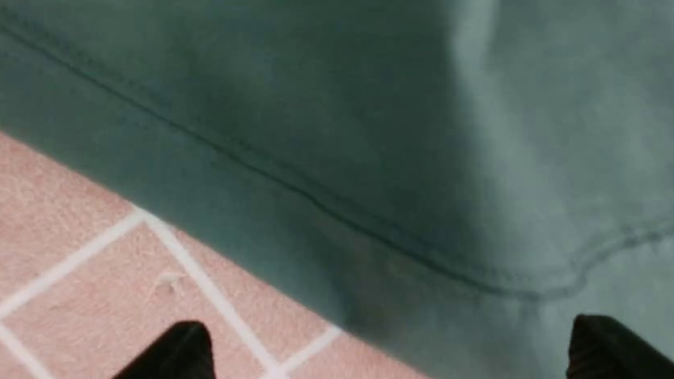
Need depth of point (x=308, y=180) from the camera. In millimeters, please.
163mm
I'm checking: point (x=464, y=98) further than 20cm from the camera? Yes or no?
no
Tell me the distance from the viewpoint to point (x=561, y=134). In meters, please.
0.172m
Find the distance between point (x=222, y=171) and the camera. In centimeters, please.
15.7cm
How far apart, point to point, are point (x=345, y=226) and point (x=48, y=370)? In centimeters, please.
7.6cm
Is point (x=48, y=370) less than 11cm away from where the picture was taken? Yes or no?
no
